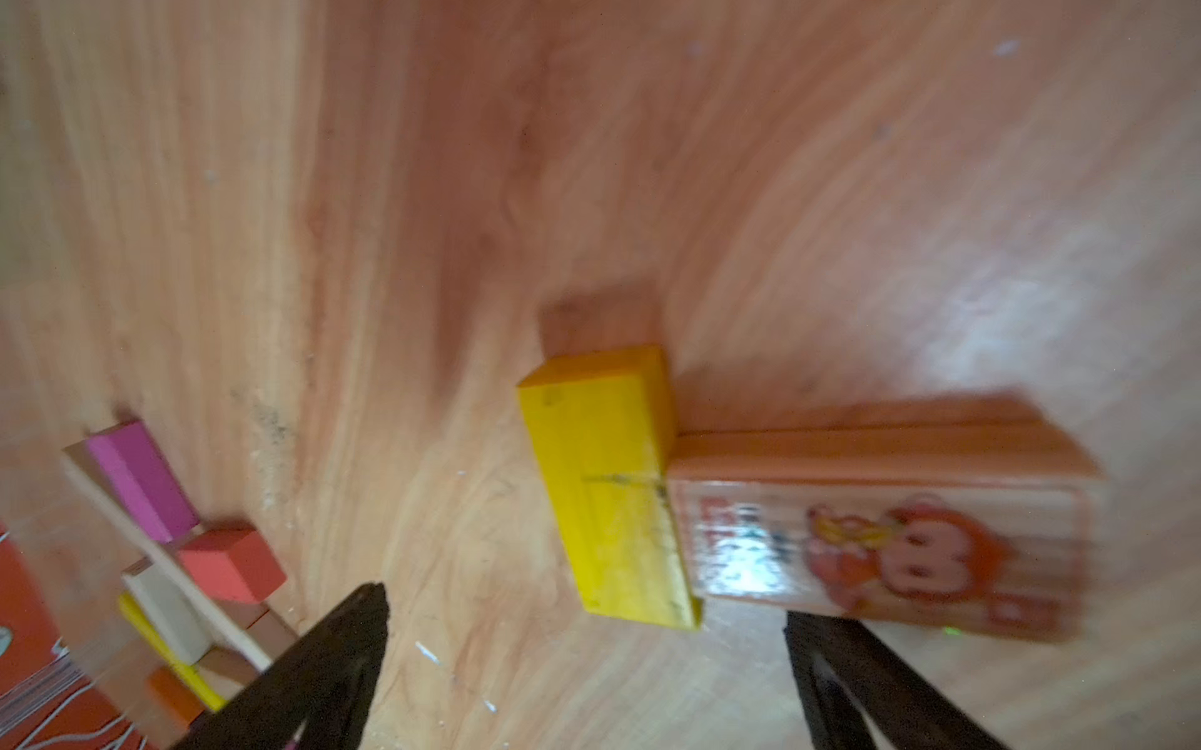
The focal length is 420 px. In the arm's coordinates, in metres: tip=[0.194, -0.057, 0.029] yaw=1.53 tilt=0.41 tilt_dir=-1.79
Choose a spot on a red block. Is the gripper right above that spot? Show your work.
Red block: at (227, 558)
Where the gripper would land: (603, 579)
Offset right in the picture ≈ -0.188 m
Offset up in the picture ≈ -0.071 m (measured parallel to the ground, though from here the point appears above the landing spot)
Picture right, in the arm's axes = (cos(yaw), sin(yaw)) = (cos(1.53), sin(1.53)) = (0.041, 0.999)
Picture up, in the arm's axes = (-sin(yaw), cos(yaw)) = (-0.999, 0.041)
Move = offset right × picture right + offset up × picture up = -0.188 × (0.041, 0.999) + (-0.071) × (-0.999, 0.041) = (0.063, -0.191) m
Target = tip + move = (0.194, -0.057) + (0.063, -0.191) = (0.257, -0.248) m
Distance to move = √(0.063² + (-0.191)²) = 0.201 m
Lined up (within 0.02 m)? 0.201 ≥ 0.02, so no
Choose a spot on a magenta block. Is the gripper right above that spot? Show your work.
Magenta block: at (122, 449)
Where the gripper would land: (603, 579)
Offset right in the picture ≈ -0.262 m
Offset up in the picture ≈ -0.035 m (measured parallel to the ground, though from here the point appears above the landing spot)
Picture right, in the arm's axes = (cos(yaw), sin(yaw)) = (cos(1.53), sin(1.53)) = (0.041, 0.999)
Picture up, in the arm's axes = (-sin(yaw), cos(yaw)) = (-0.999, 0.041)
Move = offset right × picture right + offset up × picture up = -0.262 × (0.041, 0.999) + (-0.035) × (-0.999, 0.041) = (0.024, -0.263) m
Target = tip + move = (0.194, -0.057) + (0.024, -0.263) = (0.218, -0.320) m
Distance to move = √(0.024² + (-0.263)²) = 0.264 m
Lined up (within 0.02 m)? 0.264 ≥ 0.02, so no
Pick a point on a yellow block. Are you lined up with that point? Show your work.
Yellow block: at (598, 412)
Where the gripper would land: (603, 579)
Offset right in the picture ≈ -0.002 m
Offset up in the picture ≈ 0.043 m
Picture right, in the arm's axes = (cos(yaw), sin(yaw)) = (cos(1.53), sin(1.53)) = (0.041, 0.999)
Picture up, in the arm's axes = (-sin(yaw), cos(yaw)) = (-0.999, 0.041)
Move = offset right × picture right + offset up × picture up = -0.002 × (0.041, 0.999) + 0.043 × (-0.999, 0.041) = (-0.043, 0.000) m
Target = tip + move = (0.194, -0.057) + (-0.043, 0.000) = (0.151, -0.057) m
Distance to move = √((-0.043)² + 0.000²) = 0.043 m
Lined up (within 0.02 m)? 0.043 ≥ 0.02, so no
